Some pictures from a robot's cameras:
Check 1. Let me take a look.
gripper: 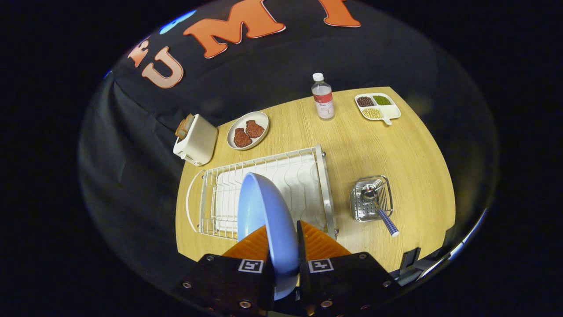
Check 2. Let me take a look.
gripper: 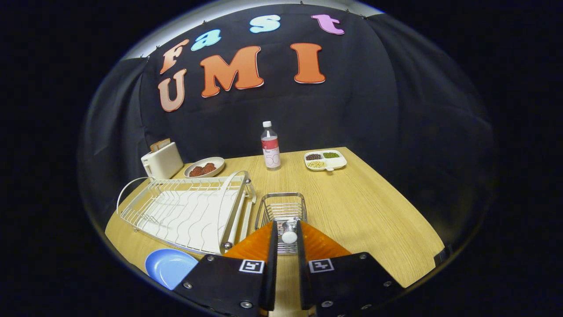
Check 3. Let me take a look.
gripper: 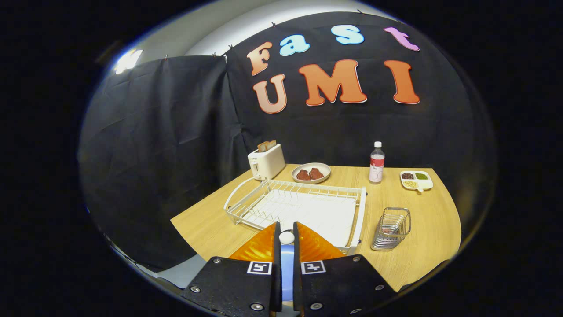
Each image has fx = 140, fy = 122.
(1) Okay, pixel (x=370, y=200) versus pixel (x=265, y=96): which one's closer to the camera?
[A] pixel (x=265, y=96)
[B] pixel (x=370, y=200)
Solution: [B] pixel (x=370, y=200)
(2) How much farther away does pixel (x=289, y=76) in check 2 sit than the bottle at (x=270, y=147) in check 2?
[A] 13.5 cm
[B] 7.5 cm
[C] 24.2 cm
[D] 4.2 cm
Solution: [B] 7.5 cm
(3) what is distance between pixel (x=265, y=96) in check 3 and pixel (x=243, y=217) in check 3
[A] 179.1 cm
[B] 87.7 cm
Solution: [B] 87.7 cm
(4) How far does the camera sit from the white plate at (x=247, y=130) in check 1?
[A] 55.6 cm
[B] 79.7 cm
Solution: [A] 55.6 cm
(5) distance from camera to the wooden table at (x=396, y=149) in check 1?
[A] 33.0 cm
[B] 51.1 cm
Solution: [A] 33.0 cm
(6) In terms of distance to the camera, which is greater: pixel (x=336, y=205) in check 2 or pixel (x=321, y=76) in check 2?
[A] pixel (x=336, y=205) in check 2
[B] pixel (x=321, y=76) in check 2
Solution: [B] pixel (x=321, y=76) in check 2
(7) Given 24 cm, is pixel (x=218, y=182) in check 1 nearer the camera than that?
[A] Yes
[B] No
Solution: [B] No
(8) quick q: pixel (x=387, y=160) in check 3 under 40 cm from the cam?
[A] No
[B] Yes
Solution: [A] No
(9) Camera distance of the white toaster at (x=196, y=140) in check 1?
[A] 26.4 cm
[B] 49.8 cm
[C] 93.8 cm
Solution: [B] 49.8 cm
